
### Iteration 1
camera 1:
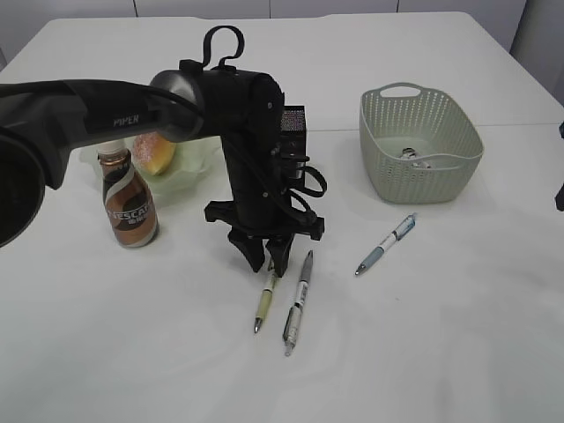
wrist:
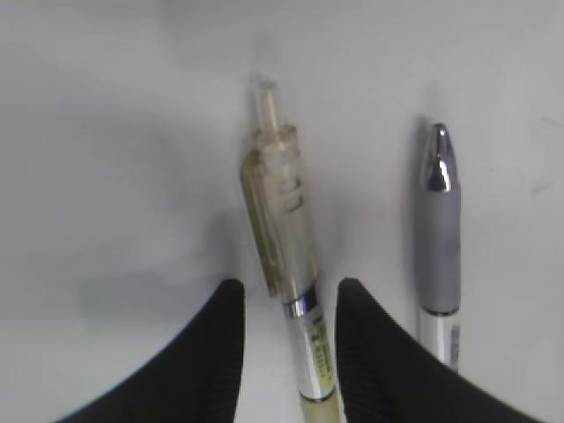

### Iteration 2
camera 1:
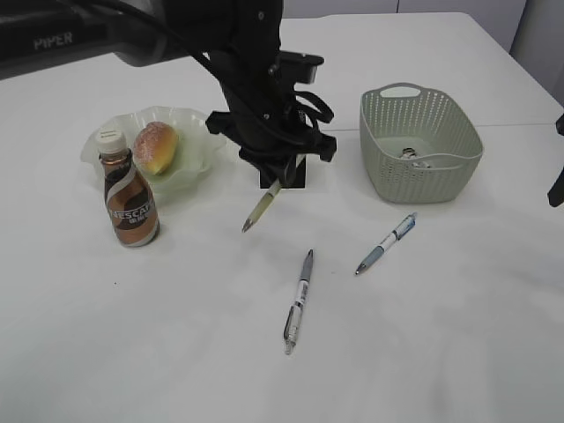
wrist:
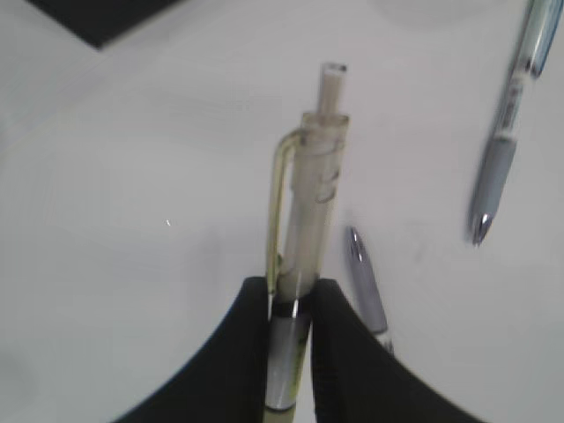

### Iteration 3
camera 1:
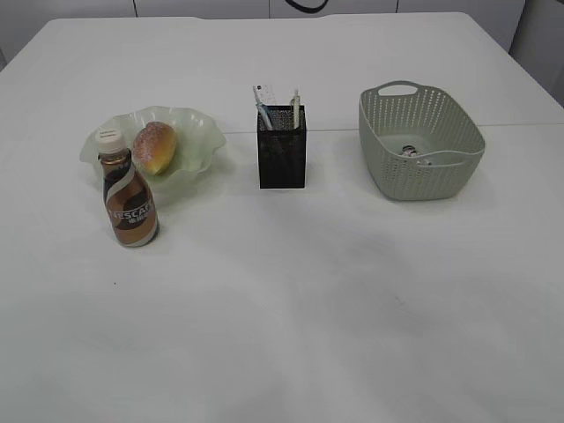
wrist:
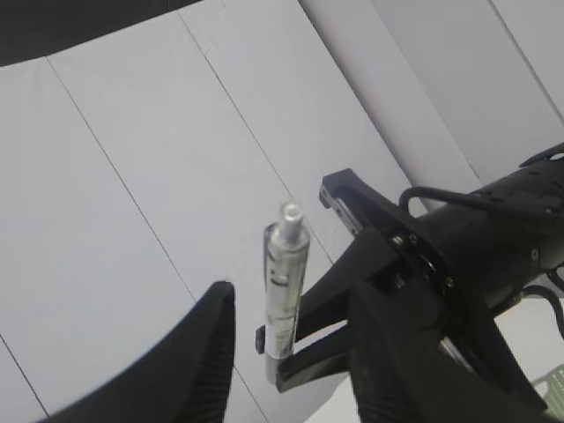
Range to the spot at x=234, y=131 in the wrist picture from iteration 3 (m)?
1.197

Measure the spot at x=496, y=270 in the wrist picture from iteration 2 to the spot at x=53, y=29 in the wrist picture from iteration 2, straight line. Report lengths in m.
0.261

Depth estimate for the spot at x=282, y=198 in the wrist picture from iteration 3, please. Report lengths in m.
1.213

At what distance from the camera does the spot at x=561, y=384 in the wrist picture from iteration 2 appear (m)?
0.245

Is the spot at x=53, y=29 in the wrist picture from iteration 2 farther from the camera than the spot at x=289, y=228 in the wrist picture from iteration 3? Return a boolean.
true

